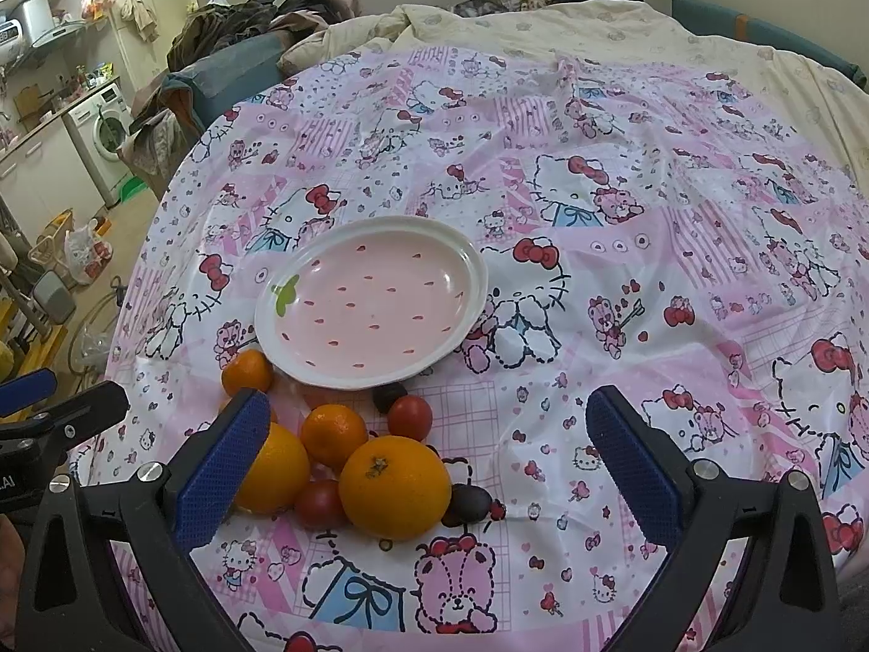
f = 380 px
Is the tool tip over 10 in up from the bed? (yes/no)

no

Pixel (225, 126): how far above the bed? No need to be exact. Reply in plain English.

Relative to the bed, the height of pixel (225, 126) is 3 in.

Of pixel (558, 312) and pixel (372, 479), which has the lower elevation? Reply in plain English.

The one that's lower is pixel (558, 312).

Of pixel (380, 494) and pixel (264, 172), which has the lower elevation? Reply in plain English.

Of pixel (380, 494) and pixel (264, 172), pixel (264, 172) is lower.

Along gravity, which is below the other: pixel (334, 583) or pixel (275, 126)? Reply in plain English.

The one that's lower is pixel (334, 583).

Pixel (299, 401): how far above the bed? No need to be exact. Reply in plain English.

Pixel (299, 401) is 0 in above the bed.

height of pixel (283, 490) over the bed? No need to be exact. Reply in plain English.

Pixel (283, 490) is 1 in above the bed.

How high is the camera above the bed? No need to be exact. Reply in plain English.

The camera is 9 in above the bed.

